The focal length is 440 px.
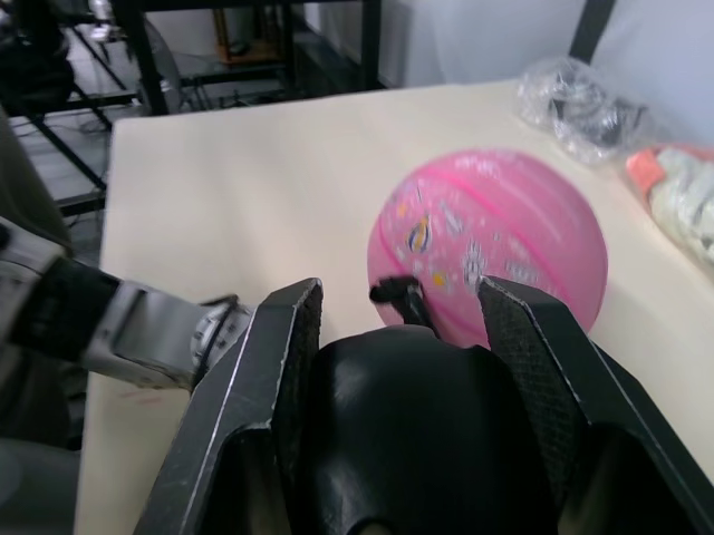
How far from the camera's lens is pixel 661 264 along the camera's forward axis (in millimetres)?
472

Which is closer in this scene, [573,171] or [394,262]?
[394,262]

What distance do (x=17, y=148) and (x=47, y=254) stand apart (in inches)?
27.10

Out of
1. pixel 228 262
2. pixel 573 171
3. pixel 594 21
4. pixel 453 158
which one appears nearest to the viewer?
pixel 453 158

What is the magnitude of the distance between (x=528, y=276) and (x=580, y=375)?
0.677 ft

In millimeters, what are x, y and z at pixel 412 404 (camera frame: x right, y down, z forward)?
(9, 23, 70)

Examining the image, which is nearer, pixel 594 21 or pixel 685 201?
pixel 685 201

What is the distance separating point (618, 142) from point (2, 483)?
78.1 centimetres

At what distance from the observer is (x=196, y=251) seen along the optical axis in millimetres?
470

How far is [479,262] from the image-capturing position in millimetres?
260

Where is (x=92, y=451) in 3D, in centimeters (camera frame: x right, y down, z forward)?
(-19.2, 13.6, 30.9)

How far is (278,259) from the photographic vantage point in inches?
18.28

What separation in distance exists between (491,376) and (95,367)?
26.1 centimetres

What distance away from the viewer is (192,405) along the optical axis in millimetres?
61

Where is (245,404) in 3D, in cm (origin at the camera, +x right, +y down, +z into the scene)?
(-1.6, 2.0, 6.0)

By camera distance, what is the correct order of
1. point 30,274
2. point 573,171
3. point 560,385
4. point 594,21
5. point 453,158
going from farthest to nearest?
point 594,21 → point 573,171 → point 453,158 → point 30,274 → point 560,385

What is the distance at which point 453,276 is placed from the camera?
0.265 m

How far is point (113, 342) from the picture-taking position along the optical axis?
0.835ft

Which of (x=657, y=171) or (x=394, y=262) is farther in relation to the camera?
(x=657, y=171)

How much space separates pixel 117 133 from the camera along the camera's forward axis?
657mm

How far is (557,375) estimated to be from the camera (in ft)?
0.207

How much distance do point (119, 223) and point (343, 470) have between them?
1.704 feet

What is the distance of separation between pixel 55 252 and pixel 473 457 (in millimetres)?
281
